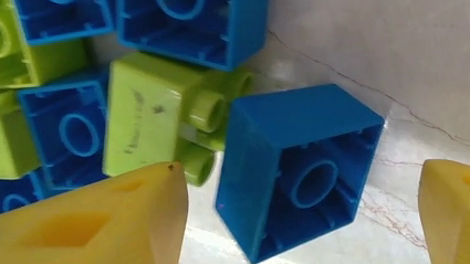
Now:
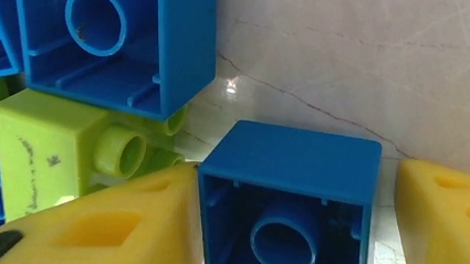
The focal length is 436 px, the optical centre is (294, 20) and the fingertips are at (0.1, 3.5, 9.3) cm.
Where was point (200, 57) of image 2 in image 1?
[257, 27]
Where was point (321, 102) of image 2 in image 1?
[349, 71]
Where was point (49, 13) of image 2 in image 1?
out of view
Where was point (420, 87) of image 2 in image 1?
[432, 61]
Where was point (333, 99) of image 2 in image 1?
[359, 69]
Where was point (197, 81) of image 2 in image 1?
[253, 45]
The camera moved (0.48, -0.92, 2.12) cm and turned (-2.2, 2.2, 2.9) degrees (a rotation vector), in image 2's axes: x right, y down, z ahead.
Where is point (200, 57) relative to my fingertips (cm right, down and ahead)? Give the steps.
In image 1: (257, 27)
Lens distortion: small
With the camera's turn undone = (257, 27) rotated by (2.2, -2.2, -2.9) degrees = (240, 13)
Parallax in y = 13 − 57 = -44 px
Pixels from centre = 13 − 20 = -7 px
Depth = (focal length × move down − pixels from centre × move ahead) ÷ parallax = (436 × (-0.92) − (-7) × 2.12) ÷ (-44) = (-401.12 − (-14.84)) ÷ (-44) = -386.28 ÷ (-44) = 8.8 cm
Right of the camera = (x − centre x) × depth ÷ focal length = (200 − 294) × 8.8 ÷ 436 = -1.9 cm
Down from the camera = (y − centre y) × depth ÷ focal length = (57 − 20) × 8.8 ÷ 436 = 0.7 cm
From the fingertips = (right, down, depth) − fingertips = (-1.9, 0.7, 8.8) − (0.1, 3.5, 9.3) = (-2.0, -2.8, -0.5) cm
Between the fingers? no
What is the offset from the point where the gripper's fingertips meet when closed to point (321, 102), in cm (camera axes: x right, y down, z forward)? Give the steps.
In image 1: (349, 71)
Lens distortion: small
With the camera's turn undone = (349, 71) rotated by (2.2, -2.2, -2.9) degrees = (334, 52)
Parallax in y = 52 − 102 = -50 px
Pixels from centre = 52 − 20 = 32 px
Depth = (focal length × move down − pixels from centre × move ahead) ÷ parallax = (436 × (-0.92) − 32 × 2.12) ÷ (-50) = (-401.12 − 67.84) ÷ (-50) = -468.96 ÷ (-50) = 9.4 cm
Right of the camera = (x − centre x) × depth ÷ focal length = (321 − 294) × 9.4 ÷ 436 = 0.6 cm
Down from the camera = (y − centre y) × depth ÷ focal length = (102 − 20) × 9.4 ÷ 436 = 1.8 cm
From the fingertips = (right, down, depth) − fingertips = (0.6, 1.8, 9.4) − (0.1, 3.5, 9.3) = (0.5, -1.7, 0.1) cm
Between the fingers? maybe
